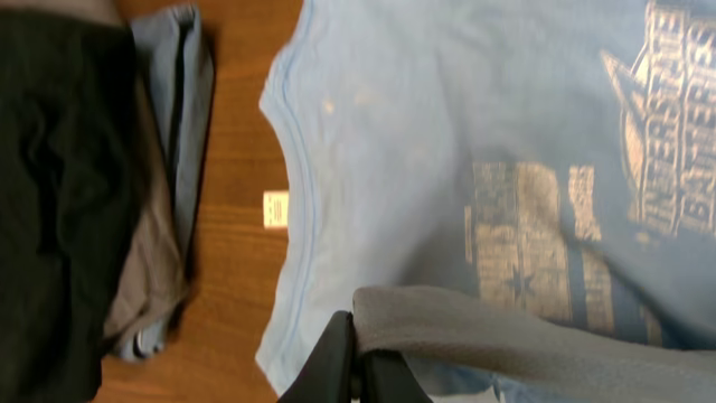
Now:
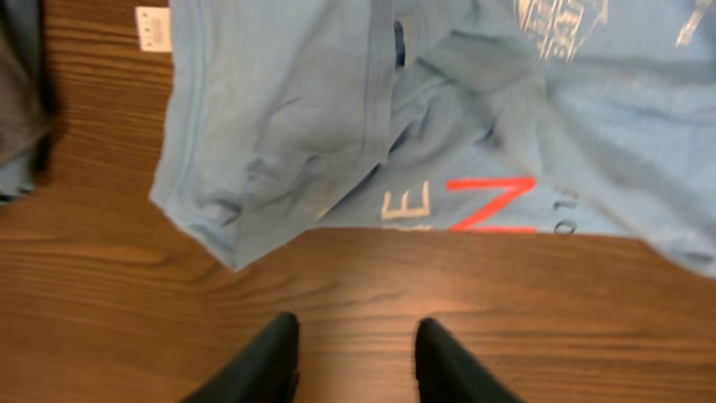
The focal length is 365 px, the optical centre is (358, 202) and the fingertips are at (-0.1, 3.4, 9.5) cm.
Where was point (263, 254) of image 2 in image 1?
out of view
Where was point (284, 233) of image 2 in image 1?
out of view
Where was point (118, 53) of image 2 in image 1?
[246, 229]
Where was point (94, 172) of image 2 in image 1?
[213, 333]
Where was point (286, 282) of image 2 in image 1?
out of view
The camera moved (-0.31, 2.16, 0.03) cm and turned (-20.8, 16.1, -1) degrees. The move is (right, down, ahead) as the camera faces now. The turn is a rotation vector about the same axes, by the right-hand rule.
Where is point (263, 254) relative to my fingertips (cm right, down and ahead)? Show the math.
Same point in image 1: out of view, so can't triangulate
Depth by eye ≈ 25.1 cm
Right of the camera = (x - centre x) · depth / focal length = (263 - 358) · 25.1 / 365 = -6.5 cm
Down from the camera = (y - centre y) · depth / focal length = (254 - 202) · 25.1 / 365 = 3.6 cm
From the fingertips = (right, down, depth) - fingertips = (-6.5, 3.6, 25.1) - (-0.1, 3.4, 9.5) = (-6.4, 0.2, 15.6) cm
Between the fingers? no
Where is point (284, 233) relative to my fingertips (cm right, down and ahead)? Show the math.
Same point in image 1: out of view, so can't triangulate
Depth by eye ≈ 24.8 cm
Right of the camera = (x - centre x) · depth / focal length = (284 - 358) · 24.8 / 365 = -5.0 cm
Down from the camera = (y - centre y) · depth / focal length = (233 - 202) · 24.8 / 365 = 2.1 cm
From the fingertips = (right, down, depth) - fingertips = (-5.0, 2.1, 24.8) - (-0.1, 3.4, 9.5) = (-4.9, -1.3, 15.3) cm
Between the fingers? no
